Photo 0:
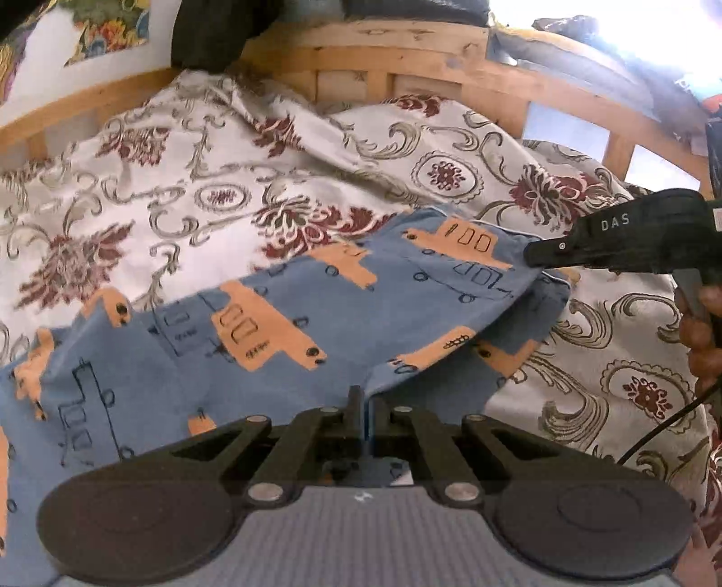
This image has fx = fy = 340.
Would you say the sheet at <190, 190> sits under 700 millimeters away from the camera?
Yes
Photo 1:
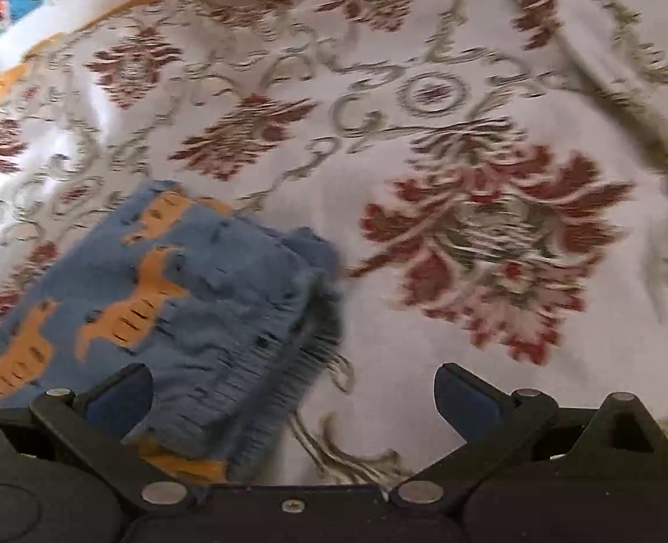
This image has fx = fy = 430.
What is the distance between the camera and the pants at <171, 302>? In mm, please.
212 millimeters
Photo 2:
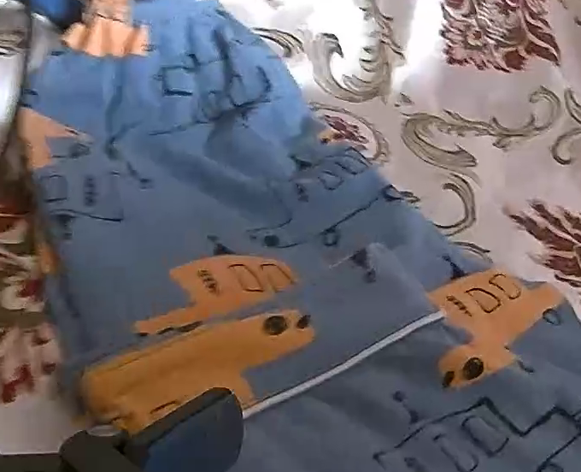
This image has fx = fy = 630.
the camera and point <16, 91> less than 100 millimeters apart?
No
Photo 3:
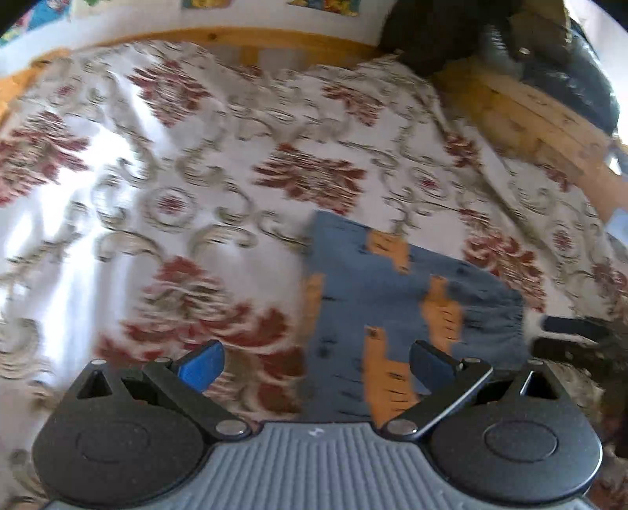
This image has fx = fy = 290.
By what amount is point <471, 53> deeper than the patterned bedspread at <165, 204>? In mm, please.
235 millimeters
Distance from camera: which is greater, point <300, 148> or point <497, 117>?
Point <497, 117>
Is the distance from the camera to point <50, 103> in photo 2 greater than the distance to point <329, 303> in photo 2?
Yes
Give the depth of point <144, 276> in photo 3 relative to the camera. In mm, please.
221 millimeters
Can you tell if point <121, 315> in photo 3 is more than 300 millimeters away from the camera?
No
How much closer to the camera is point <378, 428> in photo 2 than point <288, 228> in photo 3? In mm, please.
118 millimeters
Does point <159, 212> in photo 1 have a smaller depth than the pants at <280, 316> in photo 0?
No
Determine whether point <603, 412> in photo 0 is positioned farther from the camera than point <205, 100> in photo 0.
No
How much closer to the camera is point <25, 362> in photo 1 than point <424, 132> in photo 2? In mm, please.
228 millimeters
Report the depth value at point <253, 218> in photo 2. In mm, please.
291 millimeters
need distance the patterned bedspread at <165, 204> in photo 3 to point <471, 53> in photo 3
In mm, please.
792 millimeters
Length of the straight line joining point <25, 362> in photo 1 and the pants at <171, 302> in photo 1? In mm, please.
106 millimeters
